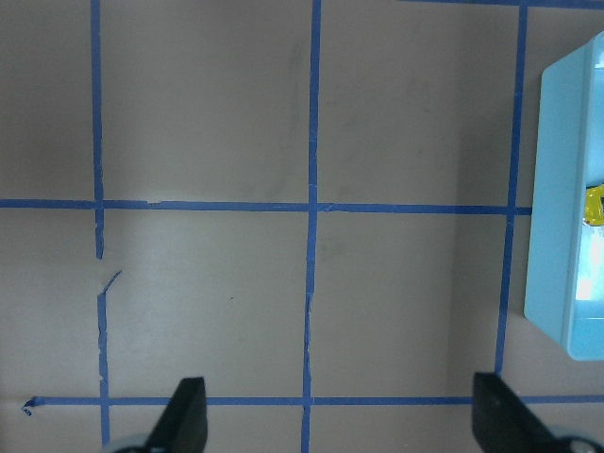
In camera coordinates, the surface at (146, 204) has a depth of 0.508 meters.
Relative to the camera, the surface at (461, 235) sits at a depth of 0.524 meters.
Looking through the camera, the surface at (62, 412) is about 0.534 meters away.
